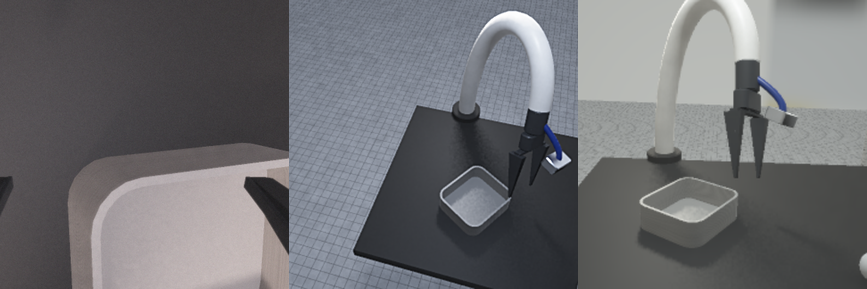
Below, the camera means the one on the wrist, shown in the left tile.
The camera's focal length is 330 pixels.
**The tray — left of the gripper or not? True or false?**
false

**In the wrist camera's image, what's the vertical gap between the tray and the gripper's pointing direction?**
78 mm down

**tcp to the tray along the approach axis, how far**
80 mm

